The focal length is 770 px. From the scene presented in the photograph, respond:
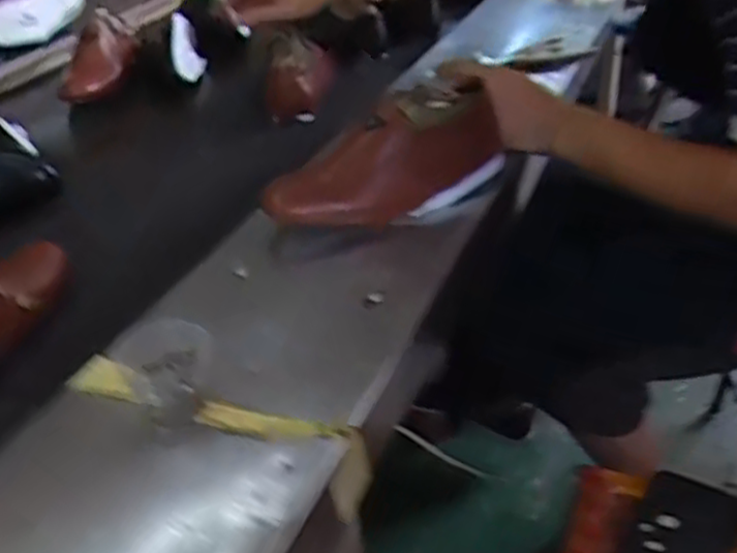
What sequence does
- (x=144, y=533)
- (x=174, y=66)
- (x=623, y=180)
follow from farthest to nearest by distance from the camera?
(x=174, y=66) → (x=623, y=180) → (x=144, y=533)

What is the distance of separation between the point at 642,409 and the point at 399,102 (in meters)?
0.542

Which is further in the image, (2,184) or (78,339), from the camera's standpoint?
(2,184)

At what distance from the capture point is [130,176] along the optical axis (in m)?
1.064

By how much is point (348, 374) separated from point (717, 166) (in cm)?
42.3

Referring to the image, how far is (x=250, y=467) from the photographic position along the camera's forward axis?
0.492 metres

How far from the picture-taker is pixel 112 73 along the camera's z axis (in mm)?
1284

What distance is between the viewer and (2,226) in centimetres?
88.4

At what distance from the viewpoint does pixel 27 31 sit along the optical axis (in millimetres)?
1343

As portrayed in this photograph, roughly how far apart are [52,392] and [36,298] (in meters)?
0.085

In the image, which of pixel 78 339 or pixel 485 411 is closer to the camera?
pixel 78 339

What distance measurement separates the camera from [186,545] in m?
0.449

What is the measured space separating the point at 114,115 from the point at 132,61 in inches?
4.56

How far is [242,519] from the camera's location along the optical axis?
18.03 inches

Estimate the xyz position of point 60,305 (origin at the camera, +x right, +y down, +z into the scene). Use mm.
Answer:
(-274, 26, 683)

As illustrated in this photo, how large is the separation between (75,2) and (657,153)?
43.31 inches

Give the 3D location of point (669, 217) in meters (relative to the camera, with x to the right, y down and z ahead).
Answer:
(0.299, -0.059, 0.766)

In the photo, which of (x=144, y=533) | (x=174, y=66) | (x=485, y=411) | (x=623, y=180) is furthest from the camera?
(x=485, y=411)

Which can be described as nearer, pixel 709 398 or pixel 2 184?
pixel 2 184

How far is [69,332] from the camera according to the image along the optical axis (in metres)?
0.681

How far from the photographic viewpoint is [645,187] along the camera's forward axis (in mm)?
877

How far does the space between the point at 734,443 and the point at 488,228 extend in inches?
31.57

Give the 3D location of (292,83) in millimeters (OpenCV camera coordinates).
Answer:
(-108, -272, 1082)
